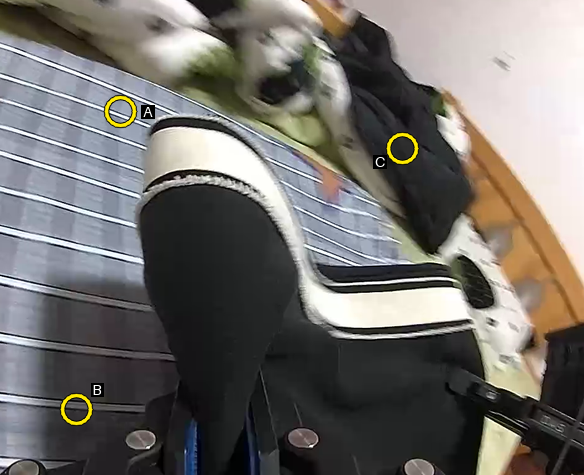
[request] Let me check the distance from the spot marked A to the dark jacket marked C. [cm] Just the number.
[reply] 66.7
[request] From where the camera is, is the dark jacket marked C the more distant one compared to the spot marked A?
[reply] Yes.
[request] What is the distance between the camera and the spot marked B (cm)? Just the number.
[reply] 17.9
